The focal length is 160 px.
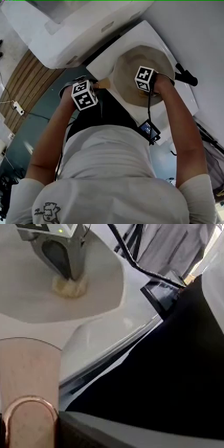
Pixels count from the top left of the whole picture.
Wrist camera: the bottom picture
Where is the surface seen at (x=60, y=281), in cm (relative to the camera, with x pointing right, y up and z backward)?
(-9.0, 10.5, -27.9)

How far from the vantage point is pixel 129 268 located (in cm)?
56.5

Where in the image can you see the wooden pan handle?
(28, 374)

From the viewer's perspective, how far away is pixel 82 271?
27.9cm

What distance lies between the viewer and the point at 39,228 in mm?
147

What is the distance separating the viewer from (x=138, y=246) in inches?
33.42

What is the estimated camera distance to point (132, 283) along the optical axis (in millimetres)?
478

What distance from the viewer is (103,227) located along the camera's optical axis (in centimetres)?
64.9

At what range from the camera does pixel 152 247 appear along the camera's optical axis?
107.8 cm

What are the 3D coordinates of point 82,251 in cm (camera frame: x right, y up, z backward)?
(-3.6, 13.0, -23.1)

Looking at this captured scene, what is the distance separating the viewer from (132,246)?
849 mm
